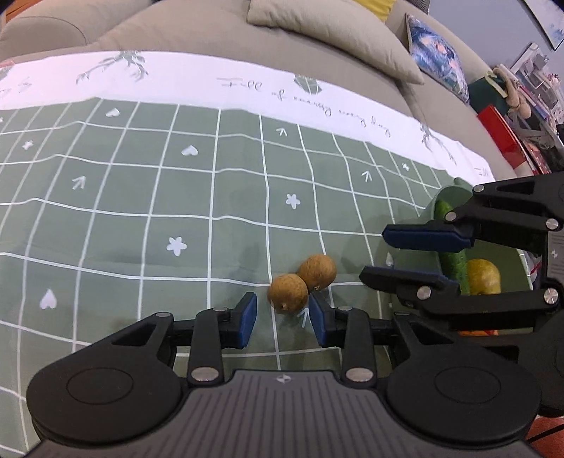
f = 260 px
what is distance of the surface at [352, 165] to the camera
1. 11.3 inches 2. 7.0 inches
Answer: 1
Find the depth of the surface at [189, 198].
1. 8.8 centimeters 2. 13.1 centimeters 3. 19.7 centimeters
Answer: 3
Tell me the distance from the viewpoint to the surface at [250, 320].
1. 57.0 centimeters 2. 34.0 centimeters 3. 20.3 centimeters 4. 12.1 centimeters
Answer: 4
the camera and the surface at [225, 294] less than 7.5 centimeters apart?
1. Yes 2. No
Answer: 2
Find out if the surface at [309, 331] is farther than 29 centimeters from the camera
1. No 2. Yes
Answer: 1
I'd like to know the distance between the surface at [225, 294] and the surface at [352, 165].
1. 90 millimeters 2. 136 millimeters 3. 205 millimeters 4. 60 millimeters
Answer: 3
